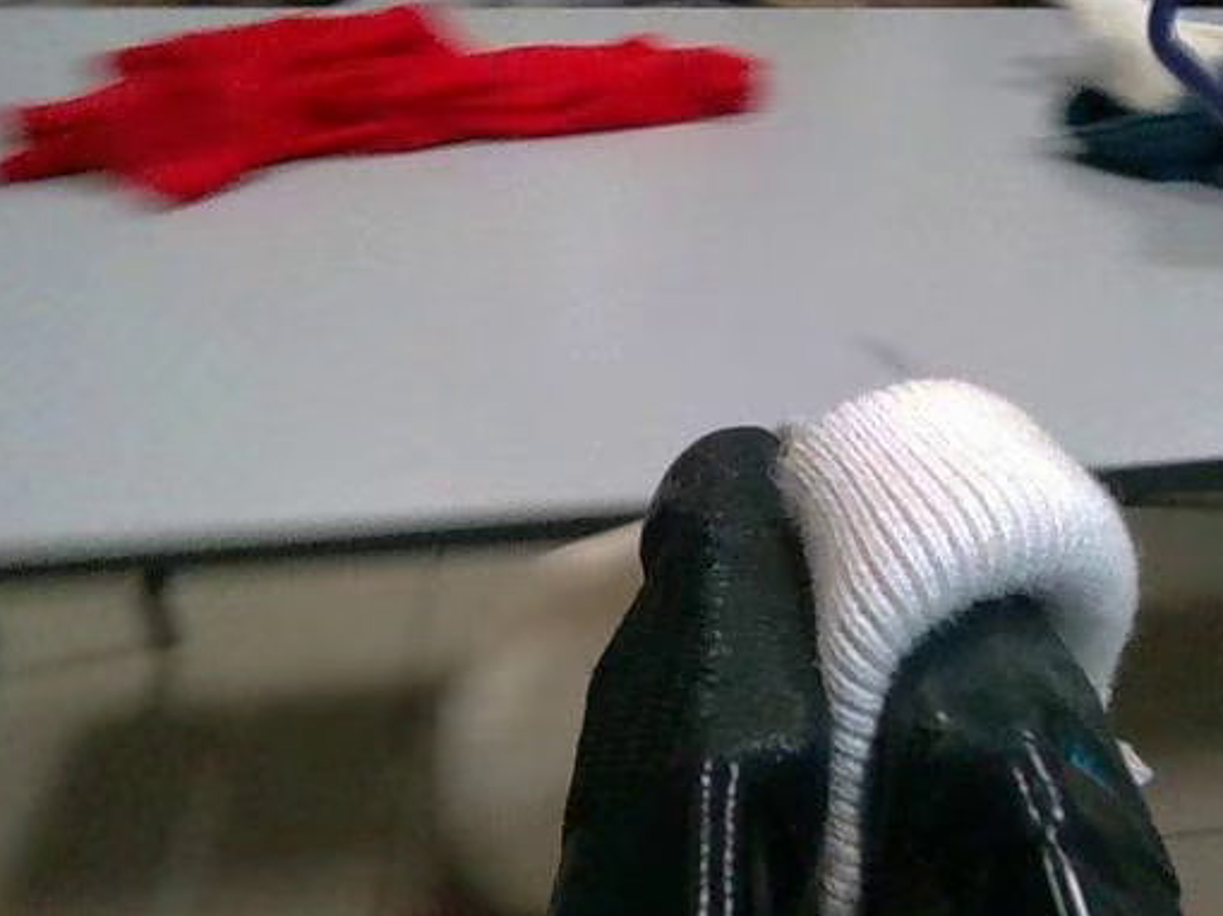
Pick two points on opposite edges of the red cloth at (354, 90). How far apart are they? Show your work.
Physical span ≈ 37.0 cm
Opposite edges: (20, 143), (652, 43)
Span in pixels = √((652 − 20)² + (143 − 43)²) = 640 px
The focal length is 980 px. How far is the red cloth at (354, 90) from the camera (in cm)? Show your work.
Distance from the camera = focal length × physical span ÷ span in pixels = 980 × 37.0 ÷ 640 = 56.7 cm
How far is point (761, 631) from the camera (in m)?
0.061
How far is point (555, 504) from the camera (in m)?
0.310
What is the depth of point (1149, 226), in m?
0.506
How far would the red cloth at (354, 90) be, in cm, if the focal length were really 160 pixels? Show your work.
Distance from the camera = focal length × physical span ÷ span in pixels = 160 × 37.0 ÷ 640 = 9.2 cm
